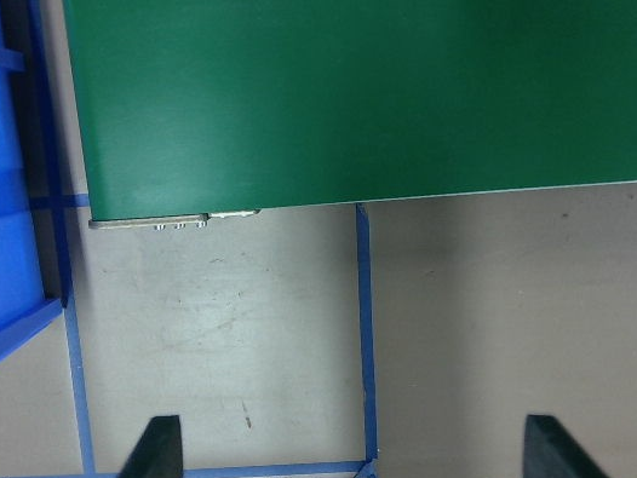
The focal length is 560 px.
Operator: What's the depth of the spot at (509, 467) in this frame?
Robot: 19.1 inches
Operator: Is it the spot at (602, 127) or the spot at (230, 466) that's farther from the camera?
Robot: the spot at (230, 466)
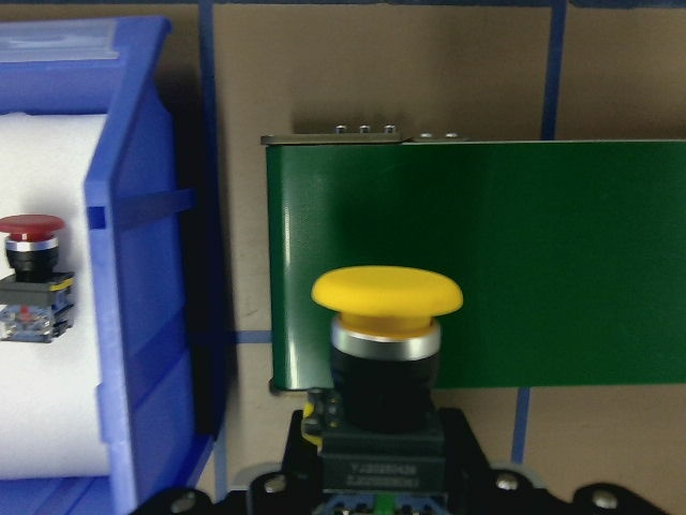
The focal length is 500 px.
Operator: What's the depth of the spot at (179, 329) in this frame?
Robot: 14.0 inches
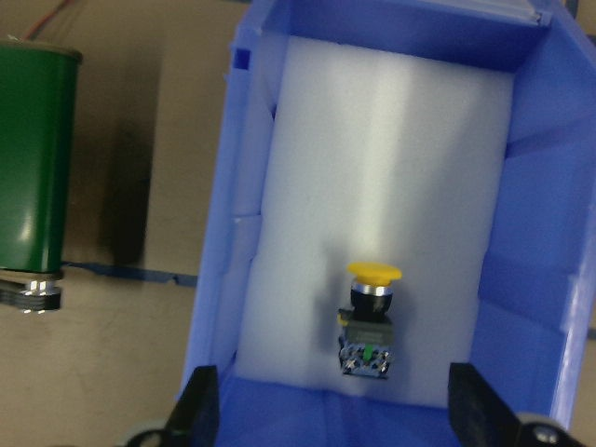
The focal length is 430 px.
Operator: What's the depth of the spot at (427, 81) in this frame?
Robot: 12.7 inches
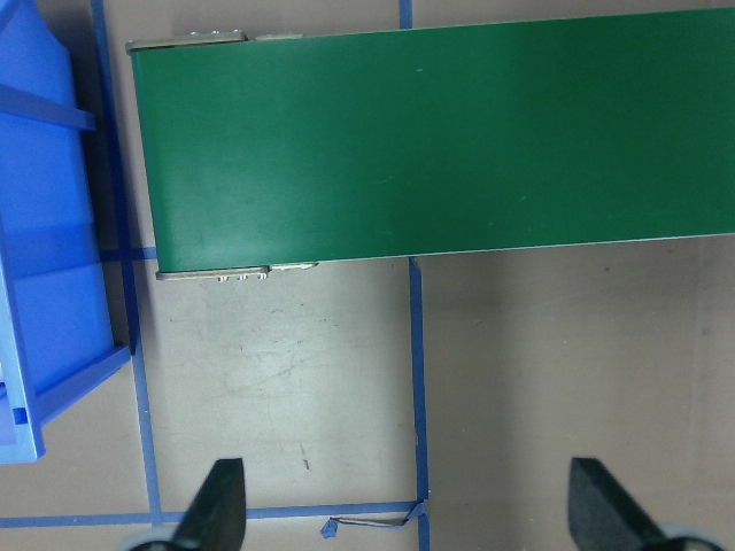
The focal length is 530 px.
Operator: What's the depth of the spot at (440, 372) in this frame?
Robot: 18.1 inches
